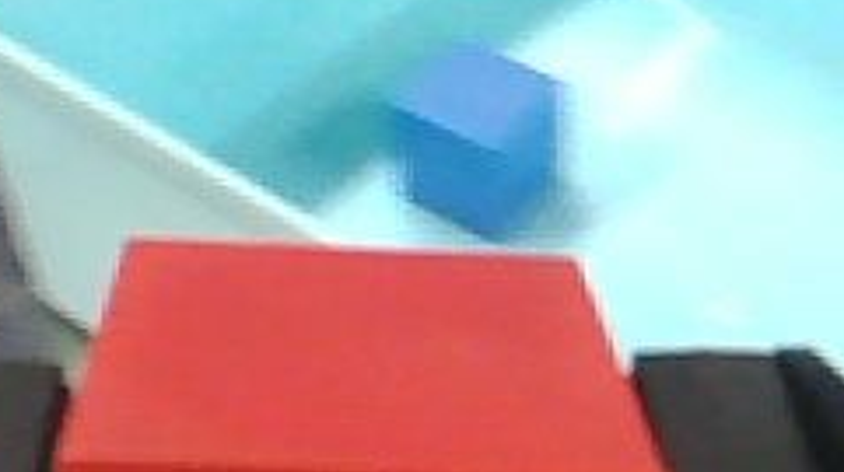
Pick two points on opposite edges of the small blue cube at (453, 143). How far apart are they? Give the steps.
Real size: about 4.6 cm
Opposite edges: (393, 143), (565, 143)
Size in the image = 565 - 393 = 172 px
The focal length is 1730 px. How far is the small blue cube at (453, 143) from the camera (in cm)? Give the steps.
Distance from the camera = focal length * real size / size in the image = 1730 * 4.6 / 172 = 46.3 cm
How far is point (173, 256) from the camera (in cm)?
11.8
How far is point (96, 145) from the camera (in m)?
0.388
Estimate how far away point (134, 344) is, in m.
0.106
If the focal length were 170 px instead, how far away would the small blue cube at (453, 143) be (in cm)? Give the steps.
Distance from the camera = focal length * real size / size in the image = 170 * 4.6 / 172 = 4.5 cm
